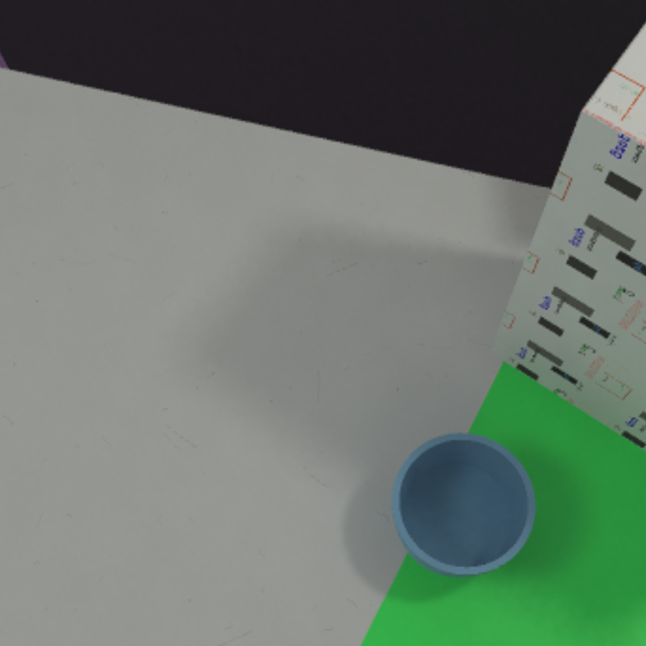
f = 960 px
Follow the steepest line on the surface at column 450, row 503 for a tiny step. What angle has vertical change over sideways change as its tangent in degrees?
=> 0 degrees
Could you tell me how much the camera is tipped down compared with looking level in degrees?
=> 68 degrees
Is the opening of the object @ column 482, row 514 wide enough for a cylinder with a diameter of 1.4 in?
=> Yes
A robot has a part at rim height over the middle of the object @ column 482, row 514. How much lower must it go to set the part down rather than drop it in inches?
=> 1.5 in
